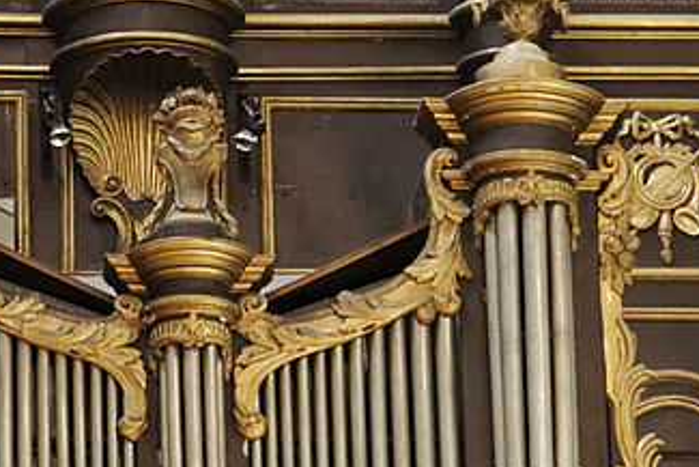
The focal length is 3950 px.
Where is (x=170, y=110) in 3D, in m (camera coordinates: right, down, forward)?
(-0.64, -0.44, 14.17)

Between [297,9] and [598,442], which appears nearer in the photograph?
[598,442]

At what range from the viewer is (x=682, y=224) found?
1621cm

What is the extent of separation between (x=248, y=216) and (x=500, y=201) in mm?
2318

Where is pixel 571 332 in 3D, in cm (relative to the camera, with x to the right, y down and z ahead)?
(78, 35, 1393)

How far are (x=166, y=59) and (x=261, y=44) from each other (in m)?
0.59

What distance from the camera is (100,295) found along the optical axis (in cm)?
1387

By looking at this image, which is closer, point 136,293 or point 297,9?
point 136,293

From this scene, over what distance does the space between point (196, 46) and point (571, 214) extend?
2.44m

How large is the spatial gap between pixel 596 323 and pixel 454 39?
267cm

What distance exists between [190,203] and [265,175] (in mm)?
2297

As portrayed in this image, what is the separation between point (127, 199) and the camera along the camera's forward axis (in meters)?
16.1

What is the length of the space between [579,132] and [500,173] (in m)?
0.37

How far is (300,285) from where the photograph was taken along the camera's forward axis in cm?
1410

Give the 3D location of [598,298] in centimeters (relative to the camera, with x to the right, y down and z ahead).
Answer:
(88, 23, 1406)

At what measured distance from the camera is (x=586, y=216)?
14.2 metres

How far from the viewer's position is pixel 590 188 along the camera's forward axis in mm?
14197

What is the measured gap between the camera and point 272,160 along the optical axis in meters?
16.3

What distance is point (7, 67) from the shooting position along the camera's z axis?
1617 cm

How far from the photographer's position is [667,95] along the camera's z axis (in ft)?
53.8
